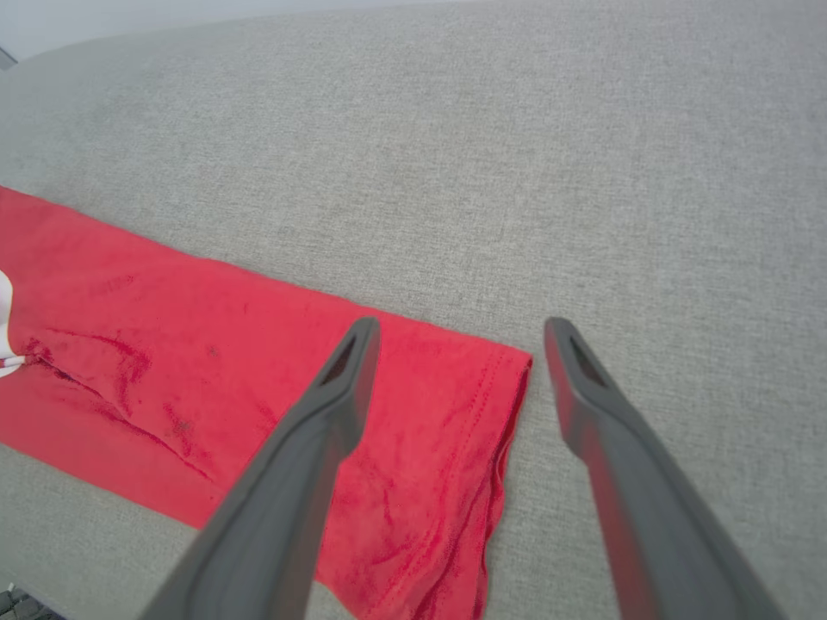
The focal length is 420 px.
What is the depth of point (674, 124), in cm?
24.9
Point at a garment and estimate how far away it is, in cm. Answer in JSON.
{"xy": [124, 356], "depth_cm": 24.6}
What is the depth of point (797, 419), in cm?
17.7
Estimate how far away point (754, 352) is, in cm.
19.0
